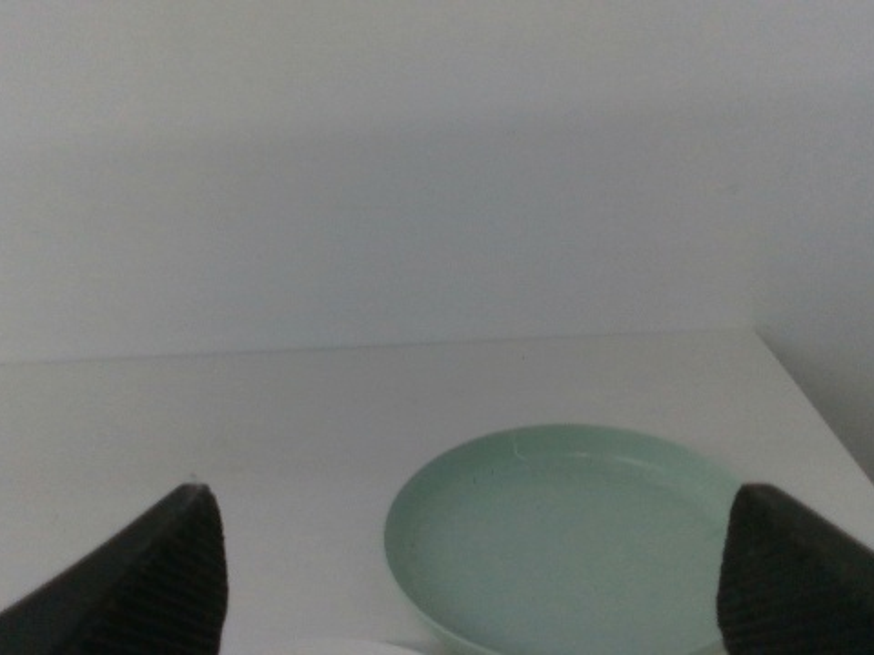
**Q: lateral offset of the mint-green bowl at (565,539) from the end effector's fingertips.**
My estimate is 6.1 centimeters right.

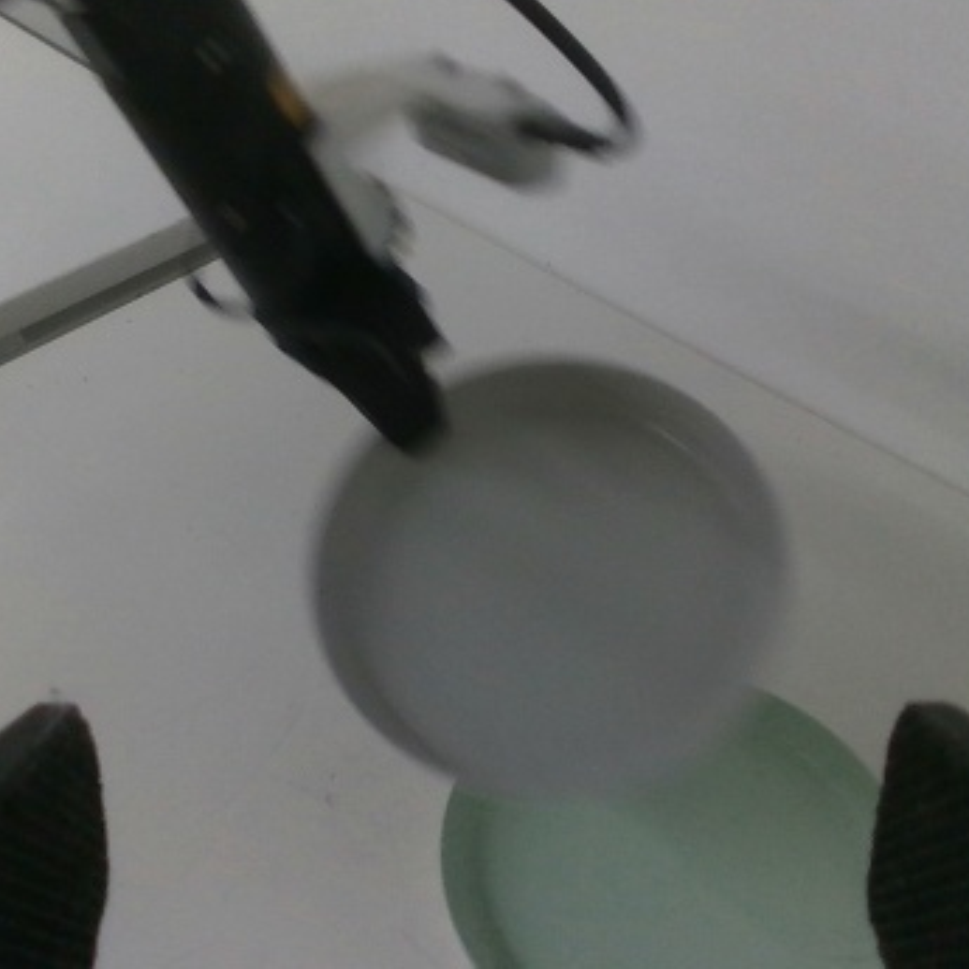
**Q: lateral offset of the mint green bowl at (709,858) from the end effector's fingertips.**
My estimate is 10.5 centimeters right.

